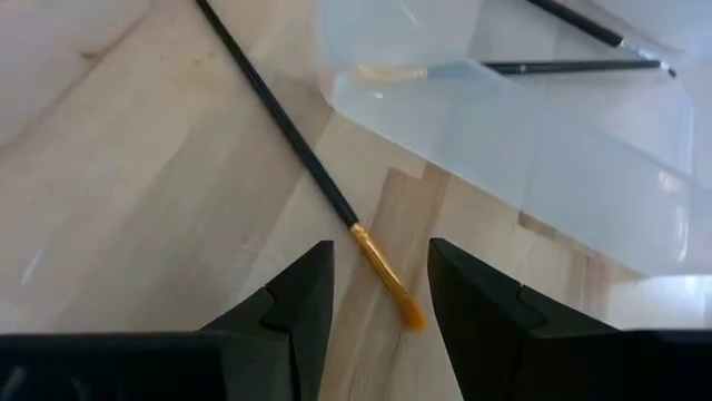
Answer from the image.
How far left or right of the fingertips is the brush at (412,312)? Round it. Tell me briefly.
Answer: Probably 1 cm to the right.
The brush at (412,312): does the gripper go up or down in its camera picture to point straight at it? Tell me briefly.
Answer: Down from the camera's view.
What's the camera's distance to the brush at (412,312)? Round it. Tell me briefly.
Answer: 13 cm or so.
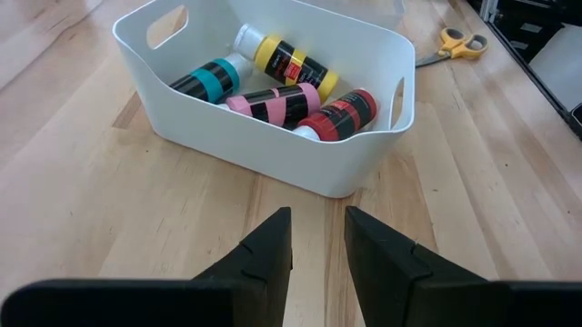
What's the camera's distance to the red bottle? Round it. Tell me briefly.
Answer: 22 cm or so.
